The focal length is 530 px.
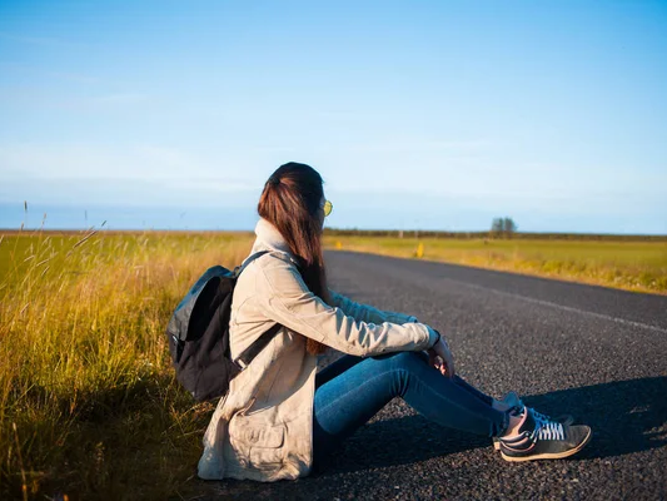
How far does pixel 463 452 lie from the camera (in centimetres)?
293

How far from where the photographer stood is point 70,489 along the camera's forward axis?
2043 mm

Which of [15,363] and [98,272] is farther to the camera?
[98,272]

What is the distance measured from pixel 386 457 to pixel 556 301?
723 centimetres

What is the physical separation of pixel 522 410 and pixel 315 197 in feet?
4.82

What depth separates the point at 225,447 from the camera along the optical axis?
2446 millimetres

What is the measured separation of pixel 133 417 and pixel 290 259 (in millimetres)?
1494

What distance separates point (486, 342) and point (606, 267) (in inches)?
446

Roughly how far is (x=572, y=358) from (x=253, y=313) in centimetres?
375

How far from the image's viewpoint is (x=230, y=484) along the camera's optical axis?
250 cm

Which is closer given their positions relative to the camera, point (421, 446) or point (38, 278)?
point (421, 446)

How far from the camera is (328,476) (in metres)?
2.62

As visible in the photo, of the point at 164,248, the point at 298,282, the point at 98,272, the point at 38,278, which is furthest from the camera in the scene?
the point at 164,248

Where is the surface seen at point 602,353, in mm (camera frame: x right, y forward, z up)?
(2581, 5156, -992)

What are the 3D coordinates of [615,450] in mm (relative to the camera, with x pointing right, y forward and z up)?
(1519, 2901, -1078)

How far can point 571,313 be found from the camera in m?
7.72

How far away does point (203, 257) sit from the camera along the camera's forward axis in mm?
10930

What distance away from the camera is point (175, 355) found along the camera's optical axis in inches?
98.3

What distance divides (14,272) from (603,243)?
7615cm

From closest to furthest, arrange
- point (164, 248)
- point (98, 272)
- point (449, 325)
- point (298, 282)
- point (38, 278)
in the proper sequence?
point (298, 282)
point (38, 278)
point (98, 272)
point (449, 325)
point (164, 248)

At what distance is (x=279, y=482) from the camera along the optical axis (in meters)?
2.51

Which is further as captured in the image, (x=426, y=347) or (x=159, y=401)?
(x=159, y=401)

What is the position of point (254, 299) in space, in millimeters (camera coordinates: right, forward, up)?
(-346, 2324, -217)
